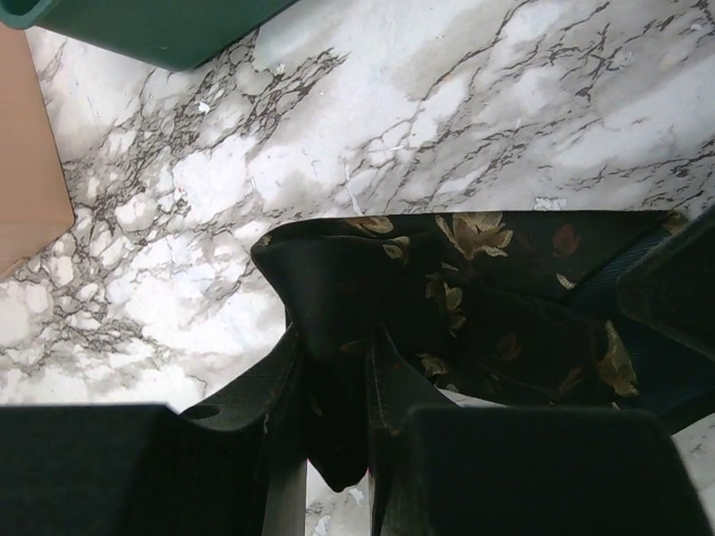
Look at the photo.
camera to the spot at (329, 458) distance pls 122 mm
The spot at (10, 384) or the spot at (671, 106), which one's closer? The spot at (671, 106)
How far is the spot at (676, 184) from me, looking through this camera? 150 mm
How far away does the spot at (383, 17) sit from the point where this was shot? 195 mm
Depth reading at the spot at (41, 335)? 336 mm
